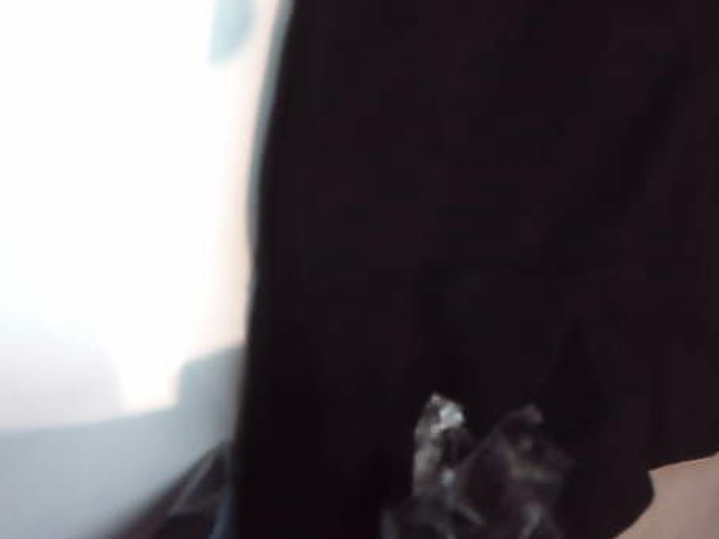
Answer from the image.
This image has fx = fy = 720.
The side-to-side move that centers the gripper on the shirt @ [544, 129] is 0.042 metres right.
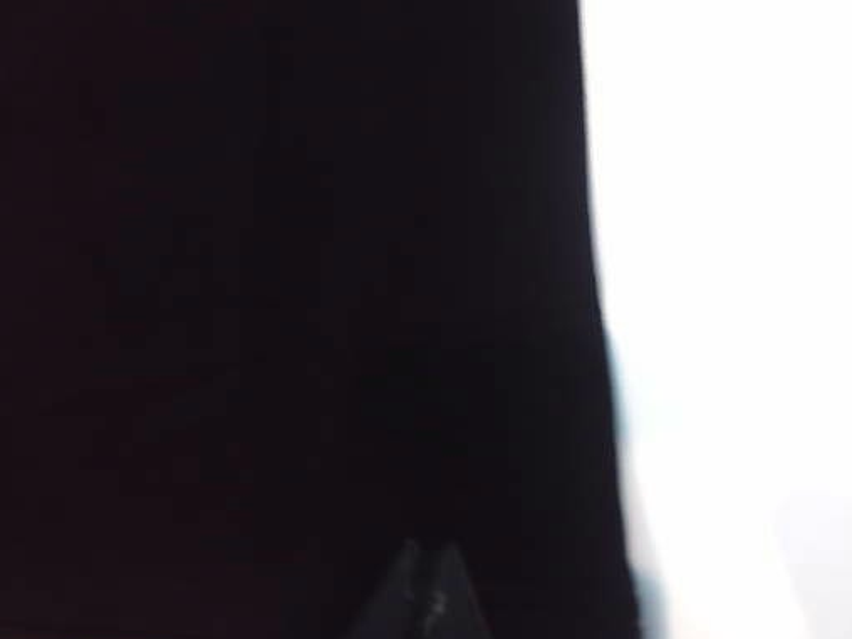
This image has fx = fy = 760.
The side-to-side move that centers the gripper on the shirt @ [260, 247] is 0.069 metres left.
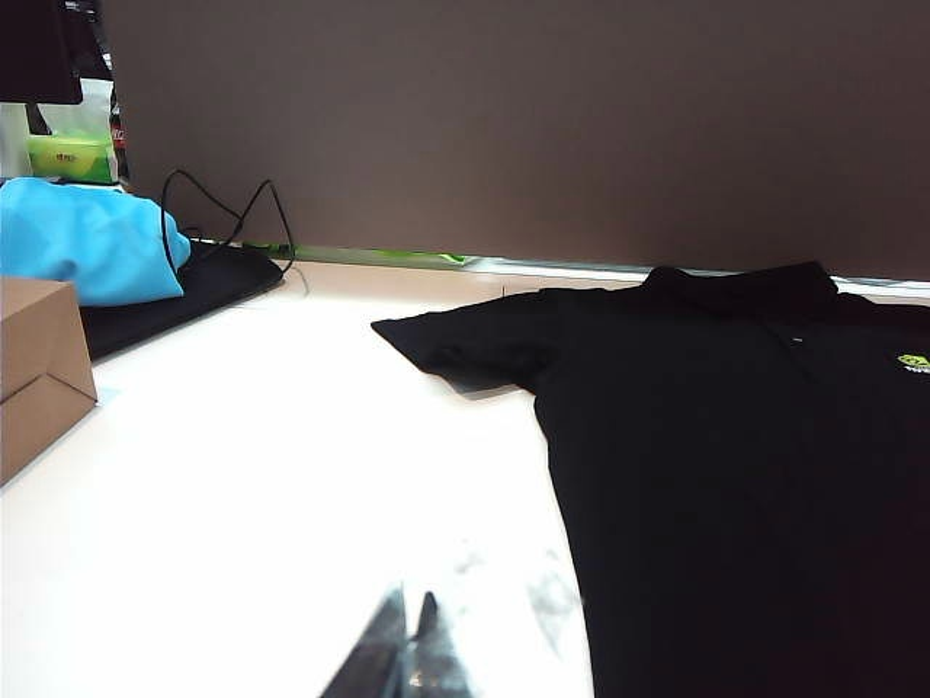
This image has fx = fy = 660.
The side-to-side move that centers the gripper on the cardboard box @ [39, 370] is 0.256 metres left.
